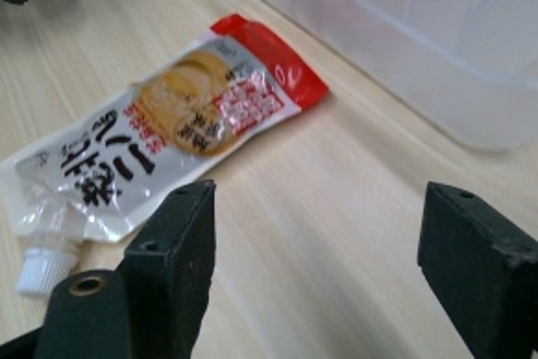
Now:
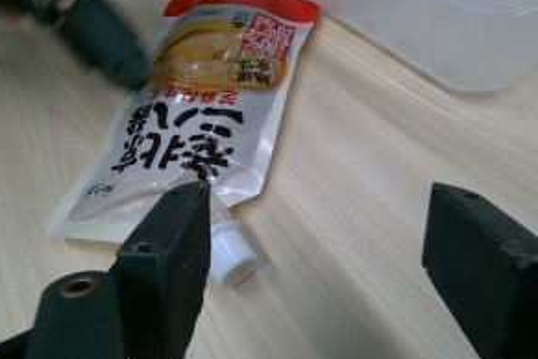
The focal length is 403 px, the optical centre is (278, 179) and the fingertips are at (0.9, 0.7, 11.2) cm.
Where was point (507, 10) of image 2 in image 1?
[520, 79]
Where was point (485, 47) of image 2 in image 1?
[499, 112]
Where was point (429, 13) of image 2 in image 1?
[443, 72]
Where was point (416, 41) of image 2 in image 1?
[429, 95]
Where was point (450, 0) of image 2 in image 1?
[463, 65]
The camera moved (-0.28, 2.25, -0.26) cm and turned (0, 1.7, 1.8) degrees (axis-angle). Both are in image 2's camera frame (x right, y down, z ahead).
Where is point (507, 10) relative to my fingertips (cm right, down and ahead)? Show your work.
In image 1: (520, 79)
Lens distortion: small
Corrected for the turn = (520, 79) rotated by (0, -1.7, -1.8) degrees = (501, 73)
Shift in y = 73 − 10 = 63 px
Pixels from centre = 73 − 179 = -106 px
Depth = (focal length × move down − pixels from centre × move ahead) ÷ shift = (403 × 2.25 − (-106) × (-0.26)) ÷ 63 = (906.75 − 27.56) ÷ 63 = 879.19 ÷ 63 = 14.0 cm
Right of the camera = (x − centre x) × depth ÷ focal length = (507 − 278) × 14.0 ÷ 403 = 8.0 cm
Down from the camera = (y − centre y) × depth ÷ focal length = (10 − 179) × 14.0 ÷ 403 = -5.9 cm
From the fingertips = (right, down, depth) − fingertips = (8.0, -5.9, 14.0) − (0.9, 0.7, 11.2) = (7.1, -6.6, 2.8) cm
Between the fingers? no
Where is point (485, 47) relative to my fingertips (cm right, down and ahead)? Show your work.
In image 1: (499, 112)
Lens distortion: small
Corrected for the turn = (499, 112) rotated by (0, -1.7, -1.8) degrees = (482, 106)
Shift in y = 106 − 47 = 59 px
Pixels from centre = 106 − 179 = -73 px
Depth = (focal length × move down − pixels from centre × move ahead) ÷ shift = (403 × 2.25 − (-73) × (-0.26)) ÷ 59 = (906.75 − 18.98) ÷ 59 = 887.77 ÷ 59 = 15.0 cm
Right of the camera = (x − centre x) × depth ÷ focal length = (485 − 278) × 15.0 ÷ 403 = 7.7 cm
Down from the camera = (y − centre y) × depth ÷ focal length = (47 − 179) × 15.0 ÷ 403 = -4.9 cm
From the fingertips = (right, down, depth) − fingertips = (7.7, -4.9, 15.0) − (0.9, 0.7, 11.2) = (6.8, -5.6, 3.8) cm
Between the fingers? no
